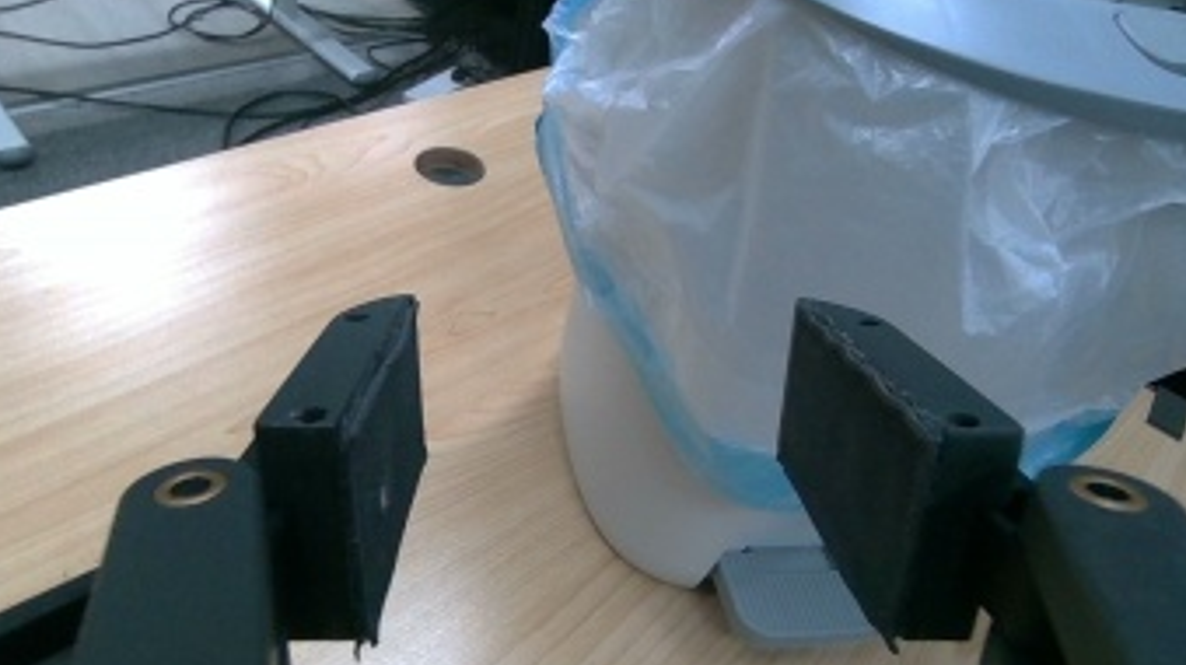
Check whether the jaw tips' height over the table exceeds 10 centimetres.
yep

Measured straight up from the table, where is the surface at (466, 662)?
It's 0.0 centimetres up.

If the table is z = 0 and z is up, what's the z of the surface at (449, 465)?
It's 0.0 centimetres up.

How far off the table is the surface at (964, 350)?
Its height is 18.9 centimetres.

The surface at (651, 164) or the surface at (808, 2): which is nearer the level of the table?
It's the surface at (651, 164).

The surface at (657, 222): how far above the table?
It's 17.4 centimetres up.

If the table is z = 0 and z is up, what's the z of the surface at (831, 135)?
It's 22.1 centimetres up.

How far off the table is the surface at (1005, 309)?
It's 20.0 centimetres up.

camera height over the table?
The camera is at 29.3 centimetres.

